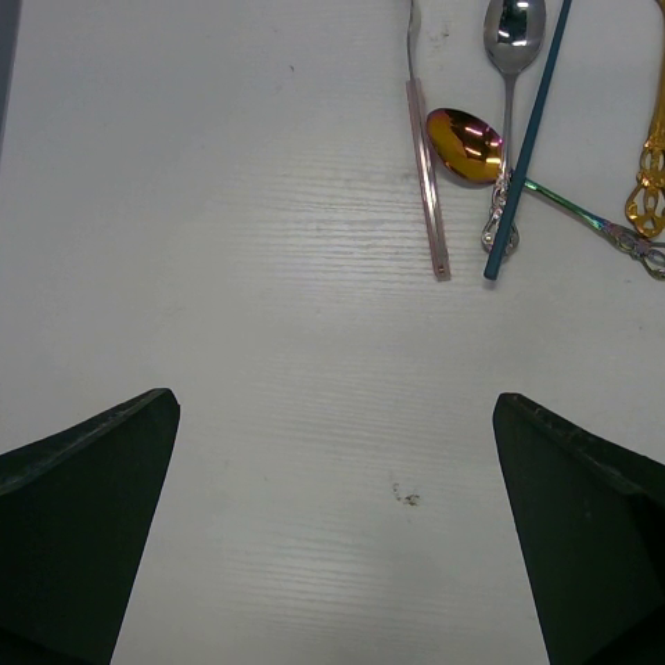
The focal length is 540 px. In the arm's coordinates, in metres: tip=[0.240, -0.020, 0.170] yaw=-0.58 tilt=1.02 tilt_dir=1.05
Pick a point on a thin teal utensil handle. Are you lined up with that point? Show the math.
Thin teal utensil handle: at (516, 187)
Where the gripper would land if lowered vertically: (375, 408)
Gap right in the image ≈ 0.080 m
Gap up in the image ≈ 0.121 m
Image right, in the arm's axes = (cos(yaw), sin(yaw)) = (cos(-0.58), sin(-0.58)) = (0.836, -0.548)
Image up, in the arm's axes = (-sin(yaw), cos(yaw)) = (0.548, 0.836)
Move = gap right · image right + gap up · image up = 0.080 · (0.836, -0.548) + 0.121 · (0.548, 0.836) = (0.133, 0.057) m
Goal = tip + move = (0.240, -0.020) + (0.133, 0.057) = (0.373, 0.037) m
Distance to move = √(0.133² + 0.057²) = 0.145 m
Lined up (within 0.02 m)? 0.145 ≥ 0.02, so no
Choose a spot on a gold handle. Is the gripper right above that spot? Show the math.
Gold handle: at (654, 214)
Where the gripper would land if lowered vertically: (375, 408)
Gap right in the image ≈ 0.154 m
Gap up in the image ≈ 0.104 m
Image right, in the arm's axes = (cos(yaw), sin(yaw)) = (cos(-0.58), sin(-0.58)) = (0.836, -0.548)
Image up, in the arm's axes = (-sin(yaw), cos(yaw)) = (0.548, 0.836)
Move = gap right · image right + gap up · image up = 0.154 · (0.836, -0.548) + 0.104 · (0.548, 0.836) = (0.186, 0.003) m
Goal = tip + move = (0.240, -0.020) + (0.186, 0.003) = (0.426, -0.017) m
Distance to move = √(0.186² + 0.003²) = 0.186 m
Lined up (within 0.02 m)? 0.186 ≥ 0.02, so no
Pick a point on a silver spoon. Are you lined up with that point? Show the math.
Silver spoon: at (516, 21)
Where the gripper would land if lowered vertically: (375, 408)
Gap right in the image ≈ 0.081 m
Gap up in the image ≈ 0.213 m
Image right, in the arm's axes = (cos(yaw), sin(yaw)) = (cos(-0.58), sin(-0.58)) = (0.836, -0.548)
Image up, in the arm's axes = (-sin(yaw), cos(yaw)) = (0.548, 0.836)
Move = gap right · image right + gap up · image up = 0.081 · (0.836, -0.548) + 0.213 · (0.548, 0.836) = (0.184, 0.134) m
Goal = tip + move = (0.240, -0.020) + (0.184, 0.134) = (0.424, 0.114) m
Distance to move = √(0.184² + 0.134²) = 0.228 m
Lined up (within 0.02 m)? 0.228 ≥ 0.02, so no
